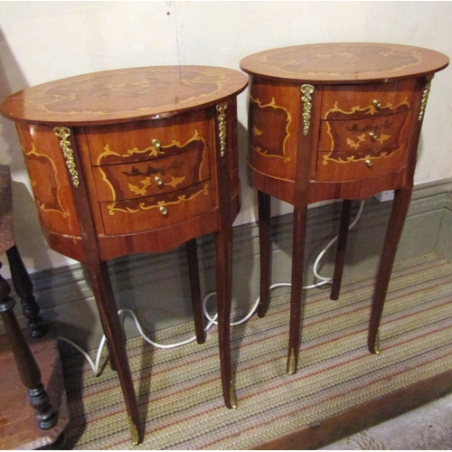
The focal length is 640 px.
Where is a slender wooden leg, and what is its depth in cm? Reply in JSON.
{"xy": [115, 341], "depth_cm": 141.9}
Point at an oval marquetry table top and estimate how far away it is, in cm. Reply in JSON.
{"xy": [343, 62], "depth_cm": 146.3}
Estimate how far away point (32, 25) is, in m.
1.455
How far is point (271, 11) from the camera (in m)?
1.630
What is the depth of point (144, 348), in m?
1.857
